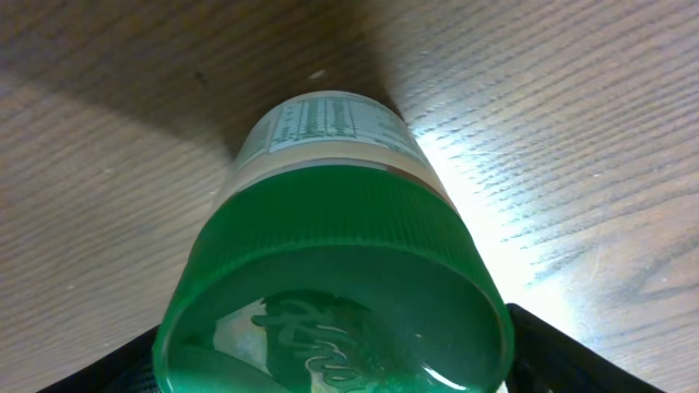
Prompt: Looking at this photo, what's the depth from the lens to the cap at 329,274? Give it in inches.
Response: Approx. 2 inches.

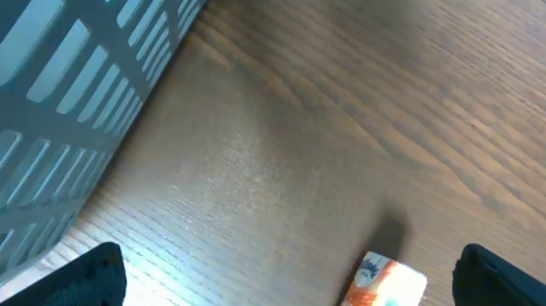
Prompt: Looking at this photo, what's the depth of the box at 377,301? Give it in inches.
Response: Approx. 10 inches.

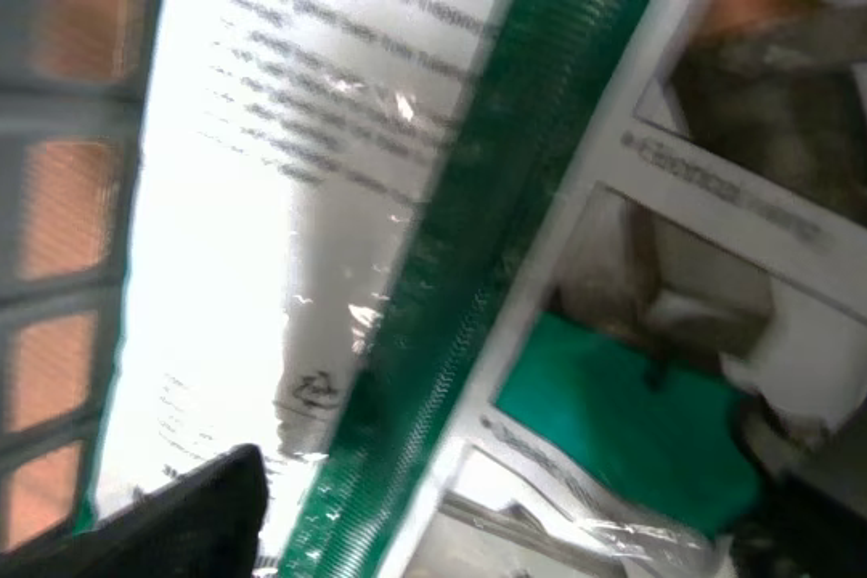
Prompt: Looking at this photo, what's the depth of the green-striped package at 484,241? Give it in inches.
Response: Approx. 4 inches.

